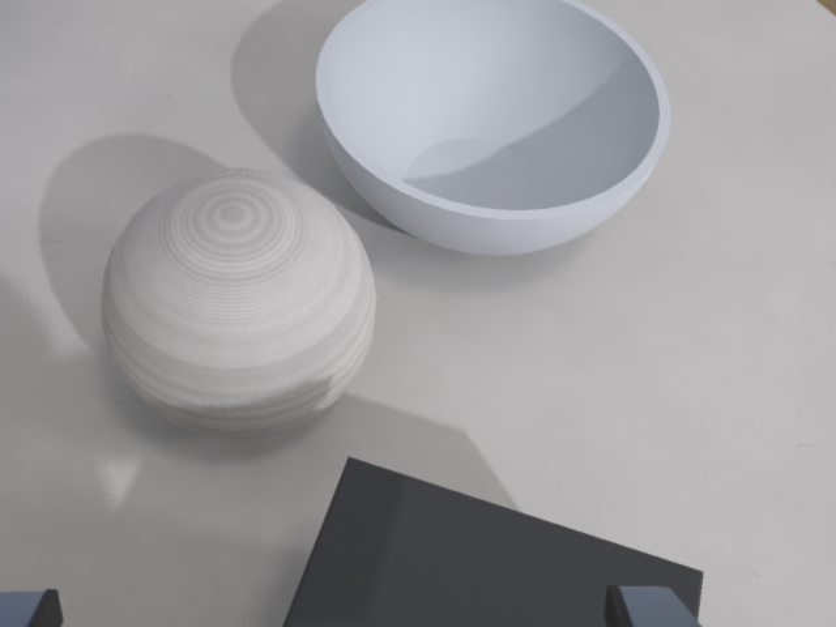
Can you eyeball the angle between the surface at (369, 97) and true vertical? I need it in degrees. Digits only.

35

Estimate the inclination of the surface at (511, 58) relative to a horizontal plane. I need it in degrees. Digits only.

59

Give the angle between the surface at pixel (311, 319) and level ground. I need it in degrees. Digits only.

50

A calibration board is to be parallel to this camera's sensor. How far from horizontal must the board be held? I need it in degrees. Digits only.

36

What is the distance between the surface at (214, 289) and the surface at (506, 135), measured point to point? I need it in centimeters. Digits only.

14.9

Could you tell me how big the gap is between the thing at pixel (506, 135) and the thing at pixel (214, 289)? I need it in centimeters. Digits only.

1.5

